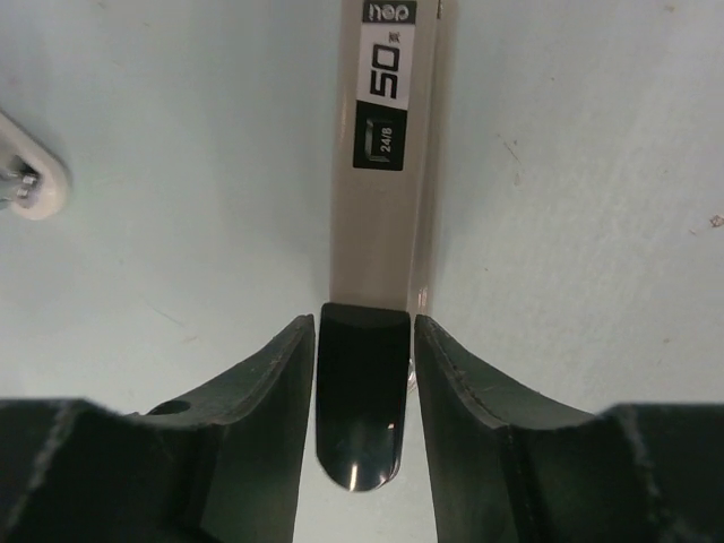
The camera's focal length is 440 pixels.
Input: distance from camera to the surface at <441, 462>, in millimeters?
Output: approximately 97 millimeters
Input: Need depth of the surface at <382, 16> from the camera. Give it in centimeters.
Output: approximately 11.6 centimeters
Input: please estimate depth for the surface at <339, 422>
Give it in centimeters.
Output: approximately 14.0 centimeters
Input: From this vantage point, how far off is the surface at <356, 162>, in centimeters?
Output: approximately 12.7 centimeters
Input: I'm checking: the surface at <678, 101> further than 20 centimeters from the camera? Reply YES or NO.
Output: NO
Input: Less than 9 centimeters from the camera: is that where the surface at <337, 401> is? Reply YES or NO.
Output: NO
